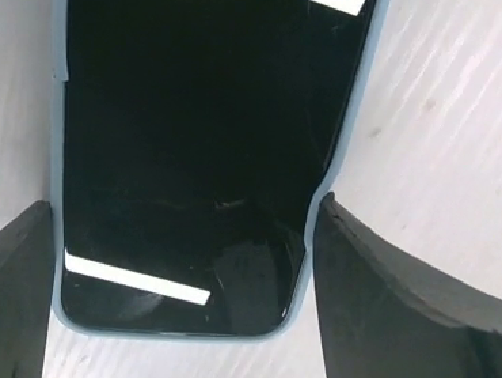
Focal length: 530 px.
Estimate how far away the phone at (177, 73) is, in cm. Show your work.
Physical size ≈ 7.7 cm
Endpoints: (54, 70), (365, 79)
Apparent size = sqrt((365 - 54)^2 + (79 - 70)^2) = 311 px
Distance from the camera = focal length * physical size / apparent size = 530 * 7.7 / 311 = 13.1 cm
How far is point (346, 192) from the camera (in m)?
0.156
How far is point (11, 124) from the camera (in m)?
0.139
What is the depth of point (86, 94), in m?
0.128
